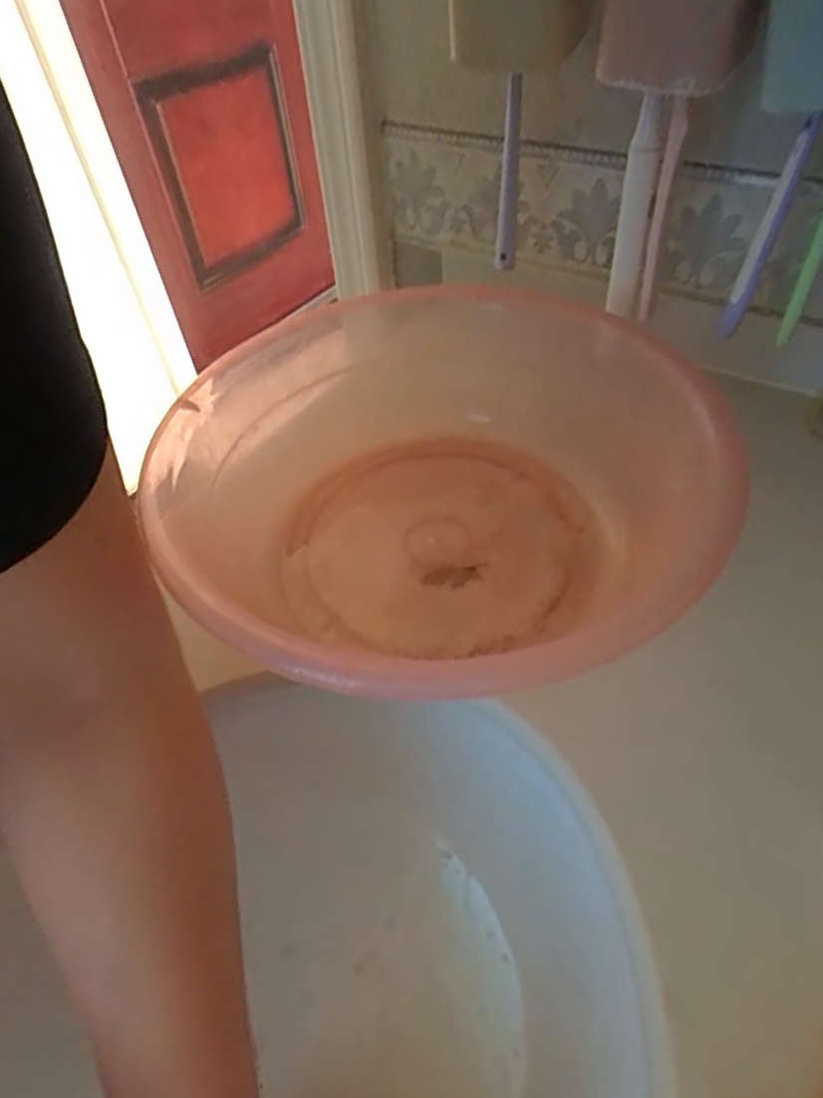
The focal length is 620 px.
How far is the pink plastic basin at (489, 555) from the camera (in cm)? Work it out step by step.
Edge pixels: (136, 494), (746, 494)
Physical size ≈ 40.2 cm
Apparent size = 746 − 136 = 610 px
Depth = focal length × physical size ÷ apparent size = 620 × 40.2 ÷ 610 = 40.9 cm
